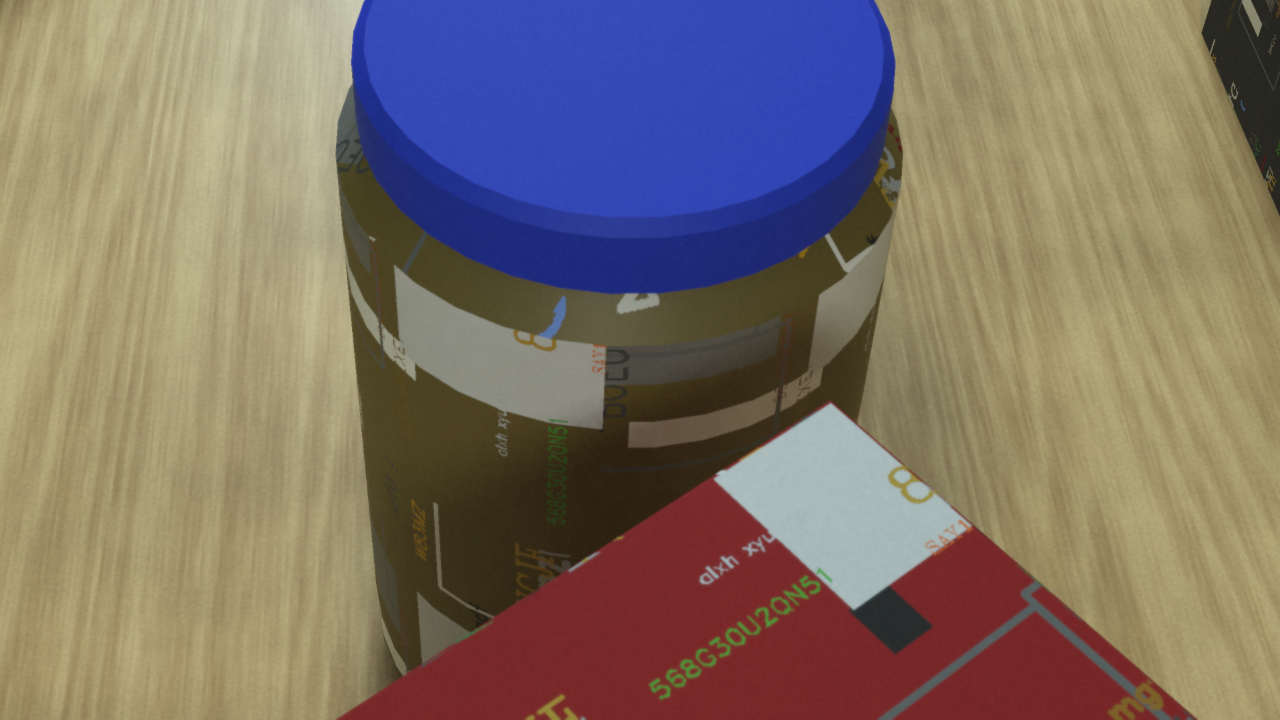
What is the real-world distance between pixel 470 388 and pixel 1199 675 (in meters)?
0.18

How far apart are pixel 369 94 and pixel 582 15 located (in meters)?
0.04

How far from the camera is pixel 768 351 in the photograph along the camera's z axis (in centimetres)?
30.3

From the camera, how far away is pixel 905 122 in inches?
20.37

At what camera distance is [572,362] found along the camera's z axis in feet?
0.97

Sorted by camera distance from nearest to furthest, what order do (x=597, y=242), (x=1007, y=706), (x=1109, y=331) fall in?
(x=1007, y=706), (x=597, y=242), (x=1109, y=331)

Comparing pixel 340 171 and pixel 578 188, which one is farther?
pixel 340 171

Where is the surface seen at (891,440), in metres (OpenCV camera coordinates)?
(0.054, 0.017, 0.448)

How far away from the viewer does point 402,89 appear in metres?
0.30

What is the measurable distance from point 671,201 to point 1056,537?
17.9cm

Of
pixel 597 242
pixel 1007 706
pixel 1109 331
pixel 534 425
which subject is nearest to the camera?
pixel 1007 706

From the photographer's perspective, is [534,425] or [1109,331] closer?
[534,425]

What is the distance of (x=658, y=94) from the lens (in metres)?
0.30

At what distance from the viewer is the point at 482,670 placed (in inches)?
8.10

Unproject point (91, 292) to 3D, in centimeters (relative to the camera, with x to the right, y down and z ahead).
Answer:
(-12.4, -1.5, 46.8)

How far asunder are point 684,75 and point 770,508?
0.10m

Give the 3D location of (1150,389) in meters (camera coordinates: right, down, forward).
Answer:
(0.114, 0.007, 0.461)

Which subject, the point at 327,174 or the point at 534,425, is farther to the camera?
the point at 327,174

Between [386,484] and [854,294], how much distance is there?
9.0 centimetres

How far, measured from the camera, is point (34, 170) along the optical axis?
0.49 meters

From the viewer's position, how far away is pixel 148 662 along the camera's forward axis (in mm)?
403

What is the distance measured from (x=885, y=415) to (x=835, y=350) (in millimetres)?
138

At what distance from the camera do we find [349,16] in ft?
1.76
